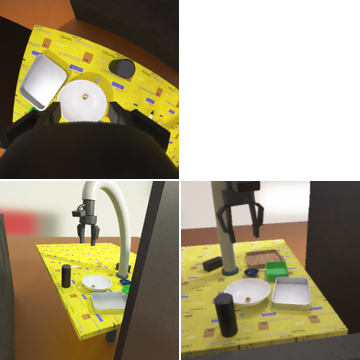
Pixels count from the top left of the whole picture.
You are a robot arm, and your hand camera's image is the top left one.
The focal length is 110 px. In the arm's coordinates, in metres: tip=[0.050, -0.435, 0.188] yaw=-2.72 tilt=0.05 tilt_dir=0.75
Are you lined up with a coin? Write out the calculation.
Coin: pixel (98, 80)
Spot straight below the gripper: (88, 80)
Offset right in the image ≈ 0.038 m
Offset up in the image ≈ -0.004 m
Image right, in the arm's axes = (cos(yaw), sin(yaw)) = (cos(-2.72), sin(-2.72)) = (-0.912, -0.409)
Image up, in the arm's axes = (-sin(yaw), cos(yaw)) = (0.409, -0.912)
Move = offset right * image right + offset up * image up = 0.038 * (-0.912, -0.409) + (-0.004) * (0.409, -0.912) = (-0.036, -0.012) m
Goal = tip + move = (0.050, -0.435) + (-0.036, -0.012) = (0.014, -0.447) m
Length of the move = sqrt((-0.036)^2 + (-0.012)^2) = 0.038 m
Lined up (within 0.02 m)? 0.038 >= 0.02, so no
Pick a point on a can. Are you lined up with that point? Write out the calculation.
Can: pixel (122, 68)
Spot straight below the gripper: (88, 80)
Offset right in the image ≈ 0.090 m
Offset up in the image ≈ 0.049 m
Image right, in the arm's axes = (cos(yaw), sin(yaw)) = (cos(-2.72), sin(-2.72)) = (-0.912, -0.409)
Image up, in the arm's axes = (-sin(yaw), cos(yaw)) = (0.409, -0.912)
Move = offset right * image right + offset up * image up = 0.090 * (-0.912, -0.409) + 0.049 * (0.409, -0.912) = (-0.062, -0.081) m
Goal = tip + move = (0.050, -0.435) + (-0.062, -0.081) = (-0.012, -0.516) m
Length of the move = sqrt((-0.062)^2 + (-0.081)^2) = 0.102 m
Lined up (within 0.02 m)? 0.102 >= 0.02, so no
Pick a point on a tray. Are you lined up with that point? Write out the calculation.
Tray: pixel (43, 81)
Spot straight below the gripper: (88, 80)
Offset right in the image ≈ -0.182 m
Offset up in the image ≈ -0.008 m
Image right, in the arm's axes = (cos(yaw), sin(yaw)) = (cos(-2.72), sin(-2.72)) = (-0.912, -0.409)
Image up, in the arm's axes = (-sin(yaw), cos(yaw)) = (0.409, -0.912)
Move = offset right * image right + offset up * image up = -0.182 * (-0.912, -0.409) + (-0.008) * (0.409, -0.912) = (0.163, 0.082) m
Goal = tip + move = (0.050, -0.435) + (0.163, 0.082) = (0.213, -0.353) m
Length of the move = sqrt(0.163^2 + 0.082^2) = 0.182 m
Lined up (within 0.02 m)? 0.182 >= 0.02, so no
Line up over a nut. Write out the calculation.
Nut: pixel (83, 98)
Spot straight below the gripper: (88, 80)
Offset right in the image ≈ -0.019 m
Offset up in the image ≈ -0.072 m
Image right, in the arm's axes = (cos(yaw), sin(yaw)) = (cos(-2.72), sin(-2.72)) = (-0.912, -0.409)
Image up, in the arm's axes = (-sin(yaw), cos(yaw)) = (0.409, -0.912)
Move = offset right * image right + offset up * image up = -0.019 * (-0.912, -0.409) + (-0.072) * (0.409, -0.912) = (-0.012, 0.073) m
Goal = tip + move = (0.050, -0.435) + (-0.012, 0.073) = (0.038, -0.362) m
Length of the move = sqrt((-0.012)^2 + 0.073^2) = 0.074 m
Lined up before the move (within 0.02 m)? 0.074 >= 0.02, so no
